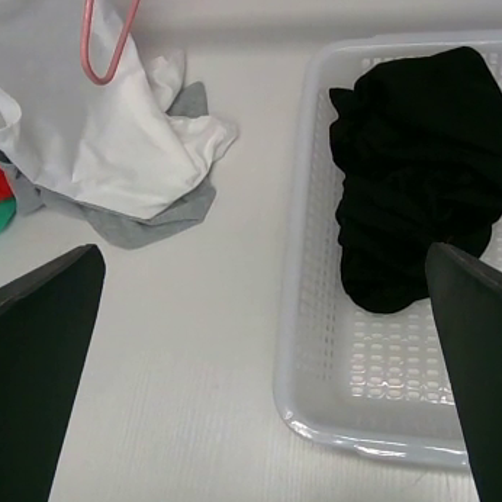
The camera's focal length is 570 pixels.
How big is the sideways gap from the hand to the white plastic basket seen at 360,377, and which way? 8.2 cm right, approximately.
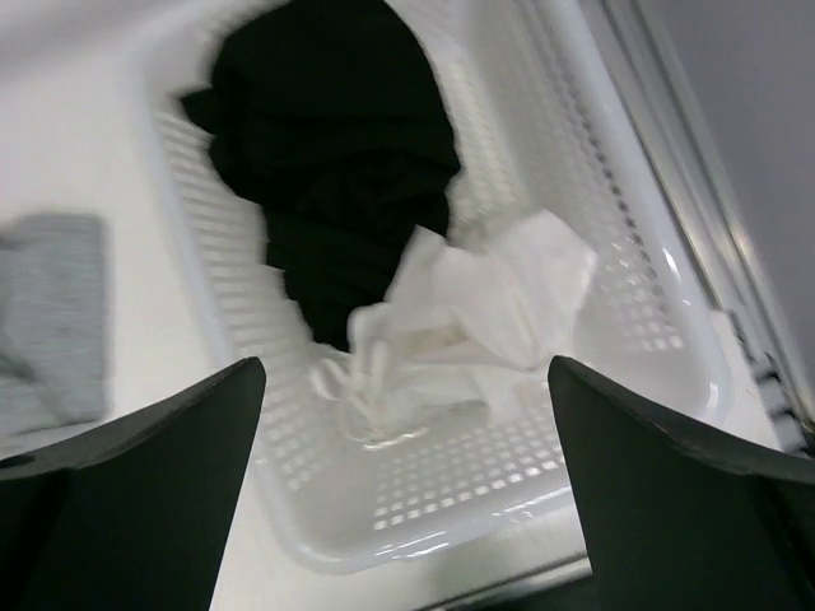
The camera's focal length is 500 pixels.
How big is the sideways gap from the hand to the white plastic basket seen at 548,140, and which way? 9.5 cm right, approximately.
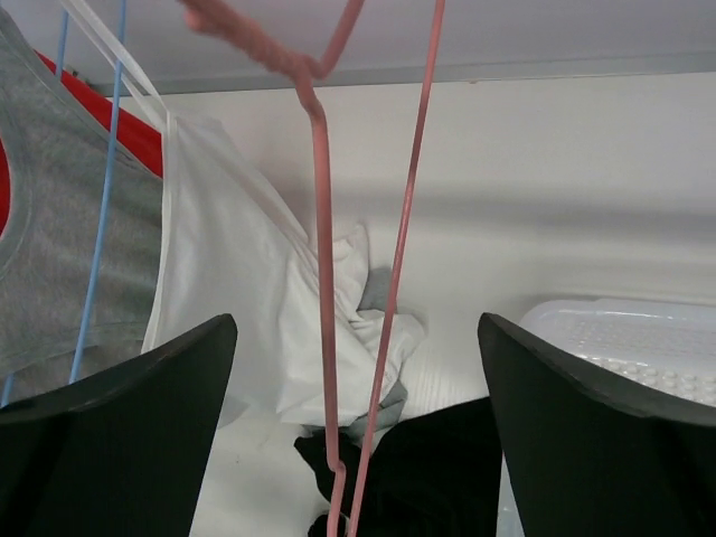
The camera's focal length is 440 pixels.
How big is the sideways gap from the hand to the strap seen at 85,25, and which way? 17.2 cm left, approximately.
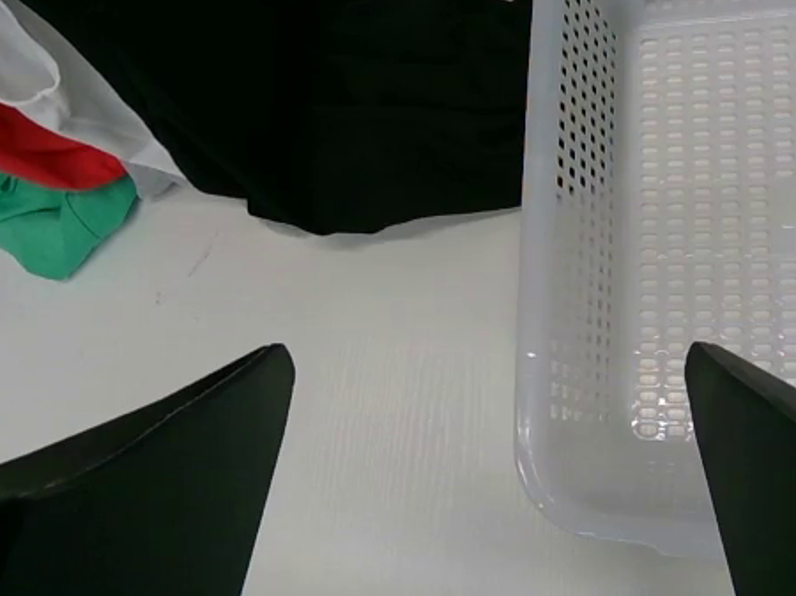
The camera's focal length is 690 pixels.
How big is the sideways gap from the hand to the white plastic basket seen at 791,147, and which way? 17.9 cm right, approximately.
